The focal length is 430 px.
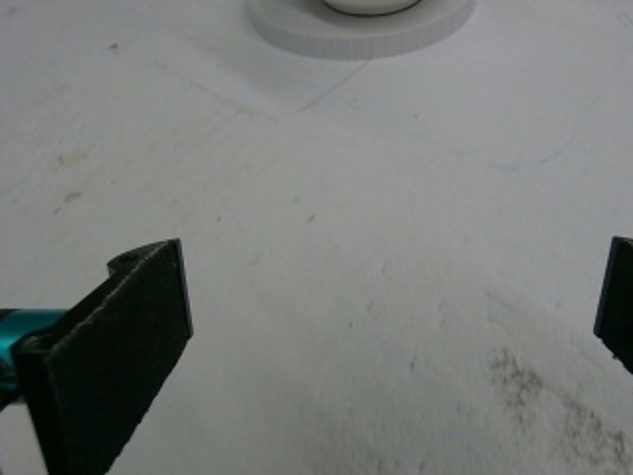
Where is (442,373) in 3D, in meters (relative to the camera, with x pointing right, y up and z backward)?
(0.045, -0.048, -0.149)

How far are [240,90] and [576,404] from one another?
232 mm

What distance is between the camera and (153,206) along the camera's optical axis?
21.4 centimetres

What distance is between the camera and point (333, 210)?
19.8 centimetres

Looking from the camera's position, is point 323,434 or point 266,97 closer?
point 323,434

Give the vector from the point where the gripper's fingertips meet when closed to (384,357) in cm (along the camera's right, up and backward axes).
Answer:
(0.9, -3.5, -4.5)

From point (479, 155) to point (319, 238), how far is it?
0.299ft

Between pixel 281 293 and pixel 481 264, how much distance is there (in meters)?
0.083

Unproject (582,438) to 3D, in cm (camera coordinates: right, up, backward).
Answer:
(8.6, -6.5, -13.2)

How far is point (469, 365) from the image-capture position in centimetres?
14.9

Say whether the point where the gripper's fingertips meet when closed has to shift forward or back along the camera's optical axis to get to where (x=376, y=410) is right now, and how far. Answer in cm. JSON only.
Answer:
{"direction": "forward", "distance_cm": 3.4}

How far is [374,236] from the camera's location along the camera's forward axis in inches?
7.37

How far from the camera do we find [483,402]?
14.2 centimetres

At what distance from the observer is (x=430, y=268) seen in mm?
175

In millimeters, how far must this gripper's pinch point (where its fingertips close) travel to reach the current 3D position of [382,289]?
63

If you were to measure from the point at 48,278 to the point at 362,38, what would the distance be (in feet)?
0.693

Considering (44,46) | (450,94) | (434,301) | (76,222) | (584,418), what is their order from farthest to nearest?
(44,46), (450,94), (76,222), (434,301), (584,418)

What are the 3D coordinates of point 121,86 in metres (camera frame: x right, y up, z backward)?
(-0.123, 0.096, -0.280)

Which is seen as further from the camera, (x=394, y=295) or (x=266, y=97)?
(x=266, y=97)

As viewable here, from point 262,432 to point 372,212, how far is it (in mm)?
101

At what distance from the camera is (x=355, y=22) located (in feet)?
0.871

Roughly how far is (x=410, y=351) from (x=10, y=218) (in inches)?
8.02

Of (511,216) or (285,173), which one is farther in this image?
(285,173)

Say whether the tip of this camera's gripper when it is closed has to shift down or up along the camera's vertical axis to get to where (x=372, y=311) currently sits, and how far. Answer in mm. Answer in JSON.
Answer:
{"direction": "down", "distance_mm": 20}

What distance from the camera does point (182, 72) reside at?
28.1cm

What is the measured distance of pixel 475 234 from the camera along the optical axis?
0.181 m

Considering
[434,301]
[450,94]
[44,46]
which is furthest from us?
[44,46]
